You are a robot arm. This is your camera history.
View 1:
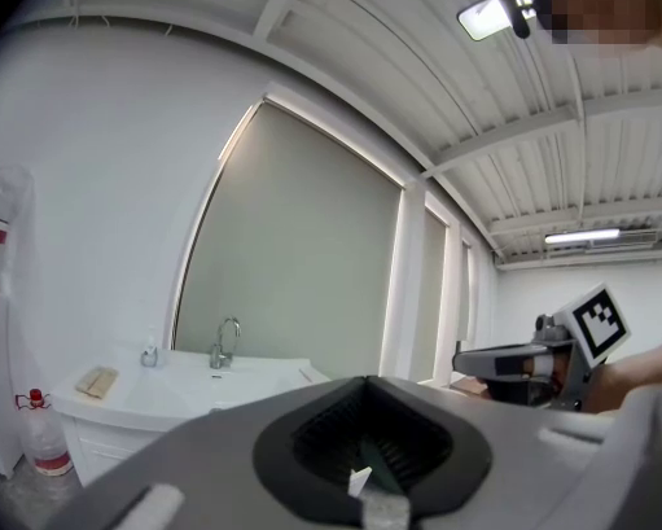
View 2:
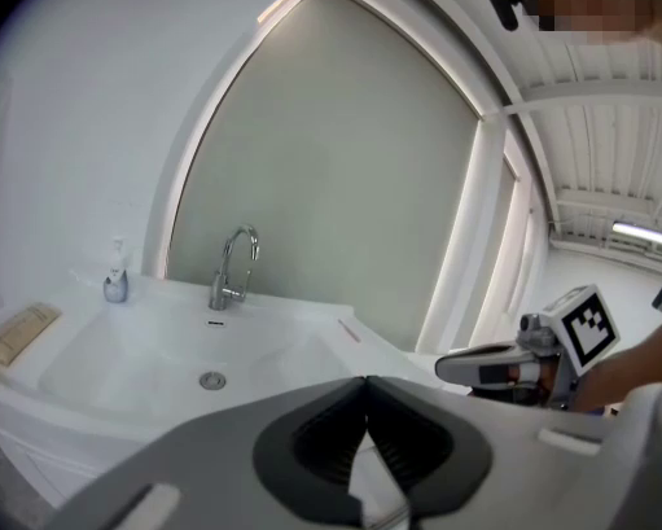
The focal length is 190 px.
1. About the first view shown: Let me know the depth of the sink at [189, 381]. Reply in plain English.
The picture puts the sink at [189, 381] at a depth of 2.1 feet.
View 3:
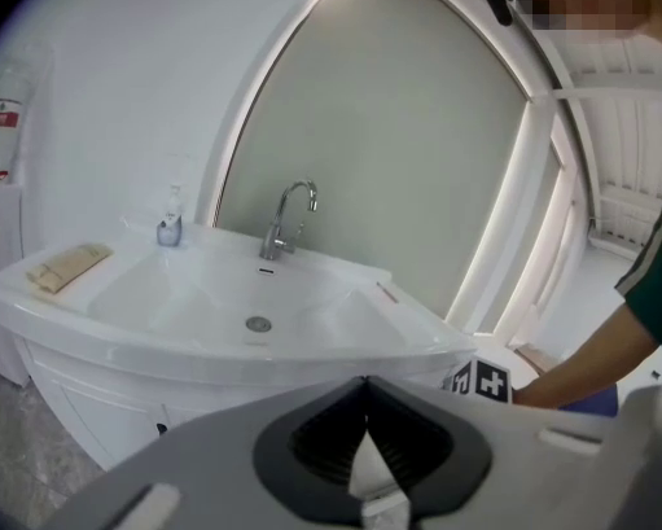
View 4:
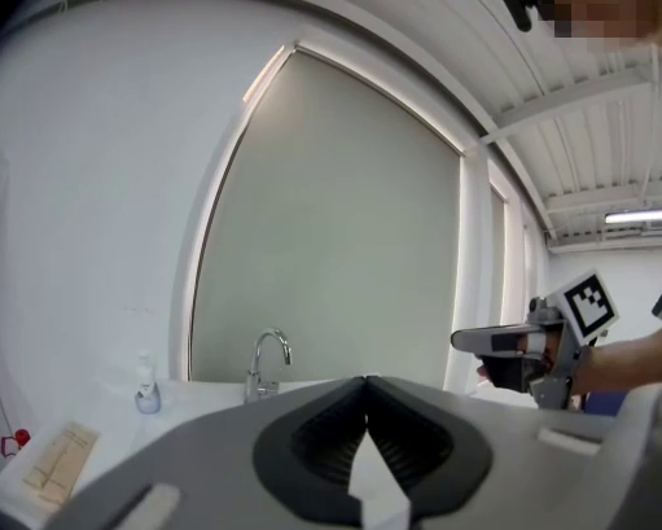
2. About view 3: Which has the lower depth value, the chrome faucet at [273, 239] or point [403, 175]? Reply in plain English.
Of the chrome faucet at [273, 239] and point [403, 175], the shallower in depth is the chrome faucet at [273, 239].
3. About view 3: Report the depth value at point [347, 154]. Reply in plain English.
The depth of point [347, 154] is 2.5 feet.
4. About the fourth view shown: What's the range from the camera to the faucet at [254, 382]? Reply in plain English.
Along the camera's viewing axis, the faucet at [254, 382] is 1.6 feet out.
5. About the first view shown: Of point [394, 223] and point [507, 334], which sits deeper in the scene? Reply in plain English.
Of the pair point [394, 223] and point [507, 334], the one farther out is point [507, 334].
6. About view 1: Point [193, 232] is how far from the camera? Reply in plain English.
From where the picture was taken, point [193, 232] is about 3.2 feet away.
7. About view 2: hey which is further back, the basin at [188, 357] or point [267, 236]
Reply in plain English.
Between the basin at [188, 357] and point [267, 236], the one lying at greater depth is point [267, 236].
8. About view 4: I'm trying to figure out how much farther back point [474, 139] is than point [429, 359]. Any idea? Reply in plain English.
With point [429, 359] set to zero depth, point [474, 139] sits at 0.7 feet.
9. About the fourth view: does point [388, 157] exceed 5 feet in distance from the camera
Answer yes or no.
No
